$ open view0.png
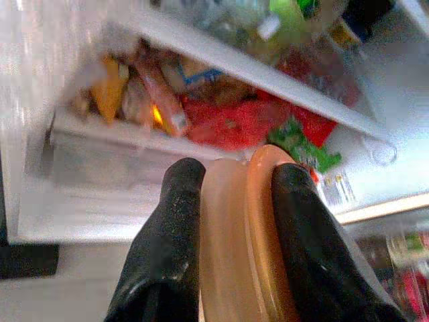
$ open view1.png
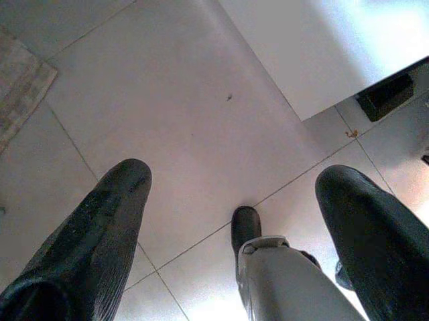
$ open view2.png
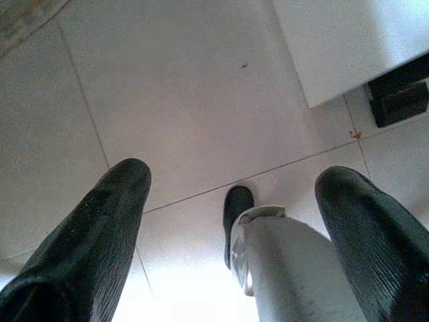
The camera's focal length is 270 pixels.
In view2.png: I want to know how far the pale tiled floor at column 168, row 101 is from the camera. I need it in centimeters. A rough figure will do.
62
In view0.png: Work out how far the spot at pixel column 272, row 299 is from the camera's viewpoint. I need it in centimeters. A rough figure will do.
6
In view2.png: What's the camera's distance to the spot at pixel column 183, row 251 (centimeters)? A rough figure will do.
63
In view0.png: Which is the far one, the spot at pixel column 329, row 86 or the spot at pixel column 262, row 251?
spot at pixel column 329, row 86
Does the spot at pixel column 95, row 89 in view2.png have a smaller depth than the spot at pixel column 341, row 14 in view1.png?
No
